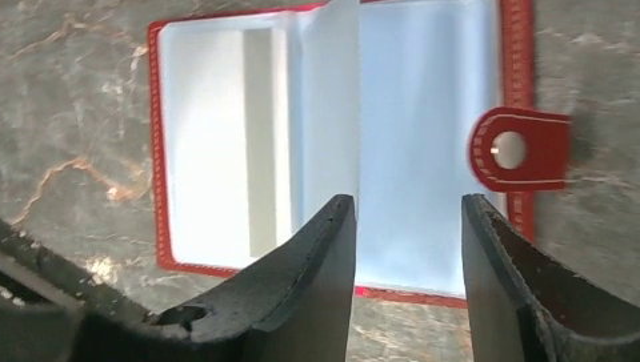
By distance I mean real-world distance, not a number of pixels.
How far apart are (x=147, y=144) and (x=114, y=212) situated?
0.039 meters

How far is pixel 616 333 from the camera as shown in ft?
0.197

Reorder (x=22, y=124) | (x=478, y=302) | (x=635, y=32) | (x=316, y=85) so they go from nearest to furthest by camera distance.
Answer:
(x=478, y=302), (x=635, y=32), (x=316, y=85), (x=22, y=124)

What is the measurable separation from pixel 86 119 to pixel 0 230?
93 millimetres

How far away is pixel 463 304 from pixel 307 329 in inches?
4.67

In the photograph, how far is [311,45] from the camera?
0.203 meters

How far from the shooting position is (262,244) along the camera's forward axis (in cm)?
22.8

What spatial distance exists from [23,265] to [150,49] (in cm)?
14.6

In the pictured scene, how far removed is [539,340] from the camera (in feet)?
0.191

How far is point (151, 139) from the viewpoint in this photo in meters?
0.259

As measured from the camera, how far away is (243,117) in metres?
0.229

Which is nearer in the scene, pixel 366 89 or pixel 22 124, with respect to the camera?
pixel 366 89

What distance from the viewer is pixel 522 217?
6.75 inches

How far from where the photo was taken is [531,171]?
0.473ft

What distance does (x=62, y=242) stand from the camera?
302 millimetres

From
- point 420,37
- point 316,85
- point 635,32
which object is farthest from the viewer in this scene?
point 316,85

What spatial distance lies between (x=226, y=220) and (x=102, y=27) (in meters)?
0.106

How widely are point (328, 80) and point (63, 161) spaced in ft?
0.514

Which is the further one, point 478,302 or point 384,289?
point 384,289

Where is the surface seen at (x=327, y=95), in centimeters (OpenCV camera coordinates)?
(0.3, -3.0, 20.1)

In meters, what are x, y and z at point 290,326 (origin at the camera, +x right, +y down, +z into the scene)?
(-0.003, 0.018, 0.073)

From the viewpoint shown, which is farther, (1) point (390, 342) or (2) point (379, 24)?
(1) point (390, 342)

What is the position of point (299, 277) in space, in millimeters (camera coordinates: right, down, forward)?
(-3, 15, 93)
